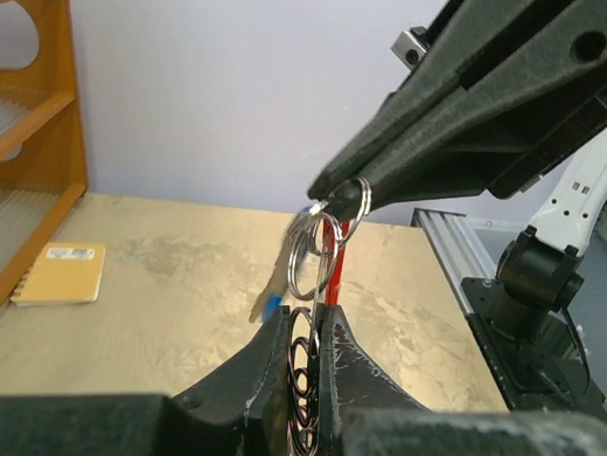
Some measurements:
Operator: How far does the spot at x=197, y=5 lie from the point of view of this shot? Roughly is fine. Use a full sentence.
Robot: The estimated depth of the spot at x=197, y=5 from the camera is 63 cm.
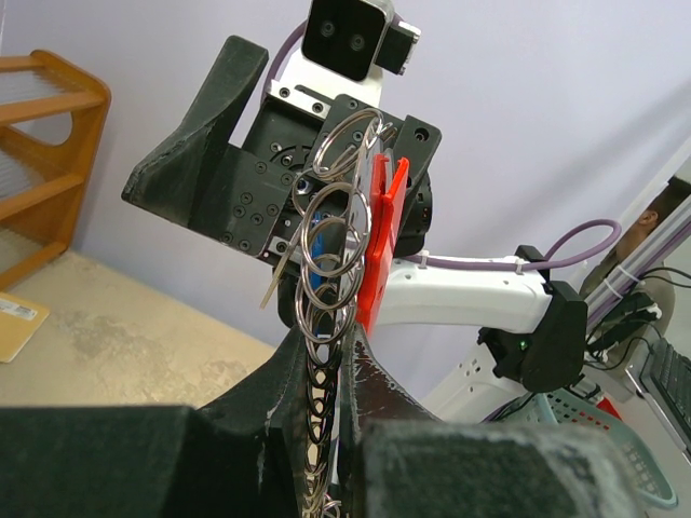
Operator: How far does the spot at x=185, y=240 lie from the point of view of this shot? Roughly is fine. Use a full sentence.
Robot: The estimated depth of the spot at x=185, y=240 from the camera is 75 cm.
